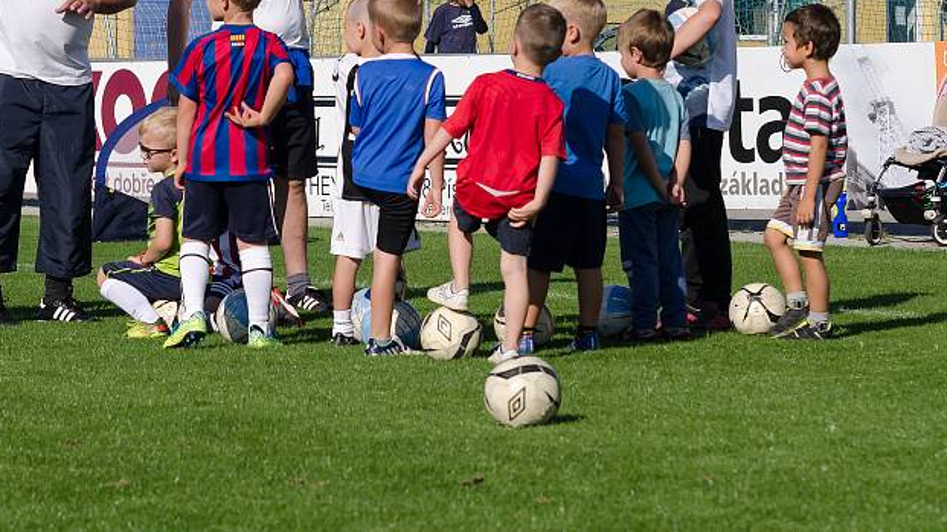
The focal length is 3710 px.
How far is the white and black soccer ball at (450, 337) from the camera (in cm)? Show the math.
Edges: (420, 333), (482, 333)
Actual span ≈ 26.9 cm
Span in the image = 482 - 420 = 62 px
Distance from the camera = focal length × actual span / span in the image = 3710 × 26.9 / 62 = 1609.7 cm
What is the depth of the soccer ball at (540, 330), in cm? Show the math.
Edges: (493, 323), (555, 323)
Actual span ≈ 28.0 cm
Span in the image = 555 - 493 = 62 px
Distance from the camera = focal length × actual span / span in the image = 3710 × 28.0 / 62 = 1675.5 cm
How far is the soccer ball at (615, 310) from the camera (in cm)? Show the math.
Edges: (615, 283), (614, 337)
Actual span ≈ 24.9 cm
Span in the image = √((615 - 614)² + (337 - 283)²) = 54 px
Distance from the camera = focal length × actual span / span in the image = 3710 × 24.9 / 54 = 1710.7 cm
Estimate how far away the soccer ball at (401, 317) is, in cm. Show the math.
Edges: (352, 317), (422, 318)
Actual span ≈ 31.1 cm
Span in the image = √((422 - 352)² + (318 - 317)²) = 70 px
Distance from the camera = focal length × actual span / span in the image = 3710 × 31.1 / 70 = 1648.3 cm
